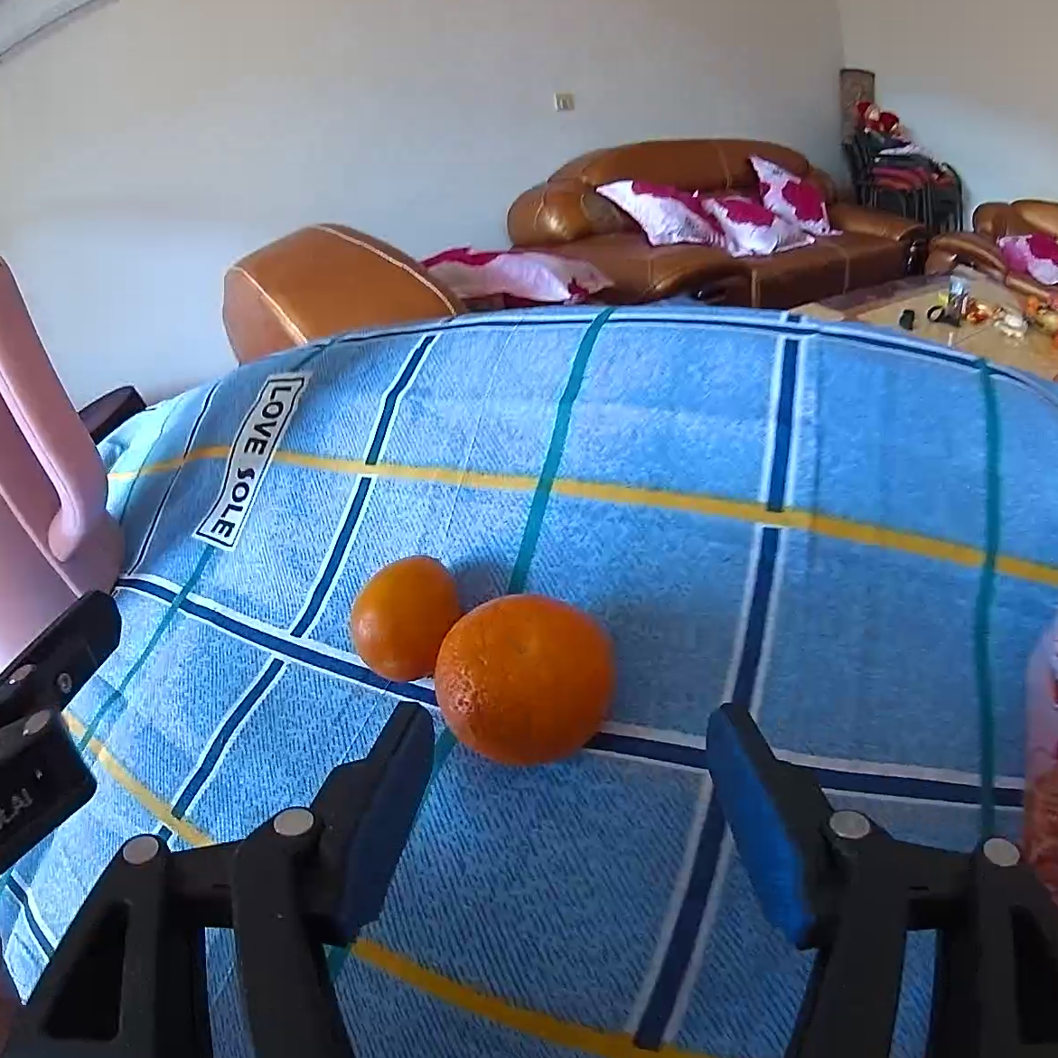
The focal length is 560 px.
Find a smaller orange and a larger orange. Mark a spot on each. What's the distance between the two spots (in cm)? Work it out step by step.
Smaller orange: at (405, 615), depth ~ 15.8 cm
Larger orange: at (525, 678), depth ~ 12.8 cm
Gap in the image plane ~ 4.0 cm
Depth gap = 15.8 - 12.8 = 3.0 cm
Total distance = sqrt(gap in the image plane**2 + depth gap**2) = sqrt(4.0**2 + 3.0**2) = 5.0 cm
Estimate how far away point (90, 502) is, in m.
0.182
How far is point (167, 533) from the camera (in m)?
0.239
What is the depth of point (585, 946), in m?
0.106
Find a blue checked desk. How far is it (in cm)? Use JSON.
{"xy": [742, 453], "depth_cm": 17.4}
